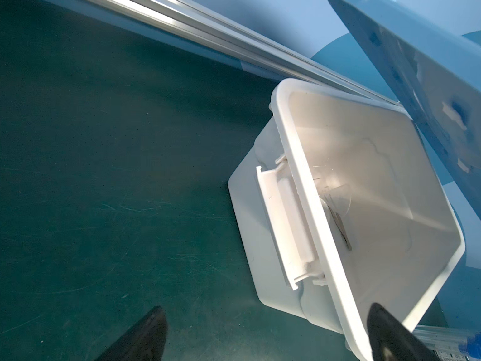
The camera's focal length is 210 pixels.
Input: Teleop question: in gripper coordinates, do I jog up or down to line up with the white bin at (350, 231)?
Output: down
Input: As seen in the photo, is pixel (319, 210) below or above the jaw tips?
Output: above
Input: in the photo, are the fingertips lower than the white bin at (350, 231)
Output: yes
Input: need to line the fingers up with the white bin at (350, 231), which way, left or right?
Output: right
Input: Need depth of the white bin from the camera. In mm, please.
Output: 442
